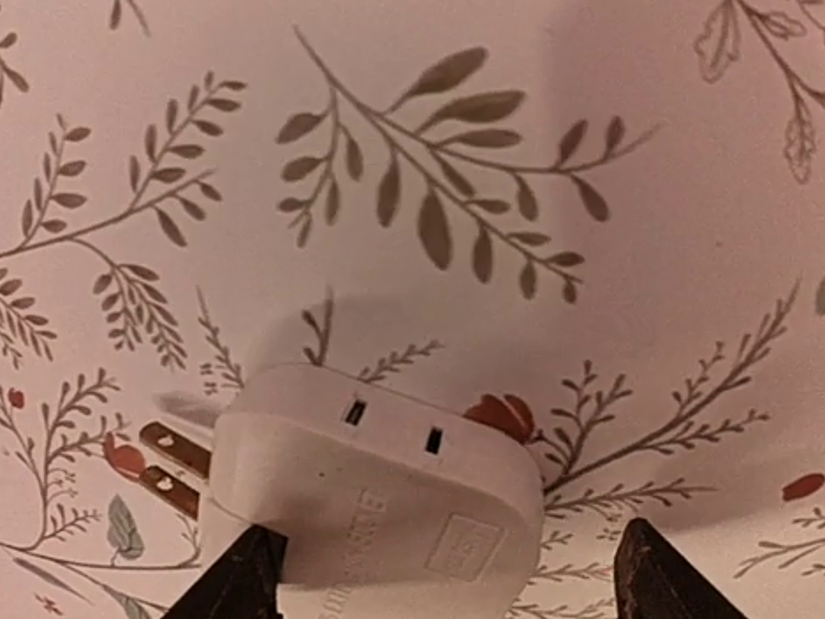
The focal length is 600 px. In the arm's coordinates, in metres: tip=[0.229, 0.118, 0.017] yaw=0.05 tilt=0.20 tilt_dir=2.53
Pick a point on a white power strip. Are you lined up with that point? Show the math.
White power strip: at (408, 505)
Going straight down, the gripper lands at: (444, 555)
Error right in the image ≈ -0.005 m
Error up in the image ≈ 0.015 m
Image right, in the arm's axes = (cos(yaw), sin(yaw)) = (cos(0.05), sin(0.05)) = (0.999, 0.050)
Image up, in the arm's axes = (-sin(yaw), cos(yaw)) = (-0.050, 0.999)
Move = error right × image right + error up × image up = -0.005 × (0.999, 0.050) + 0.015 × (-0.050, 0.999) = (-0.006, 0.015) m
New position = tip + move = (0.229, 0.118) + (-0.006, 0.015) = (0.223, 0.133) m
Distance to move = √((-0.006)² + 0.015²) = 0.016 m
Lined up (within 0.02 m)? 0.016 < 0.02, so yes
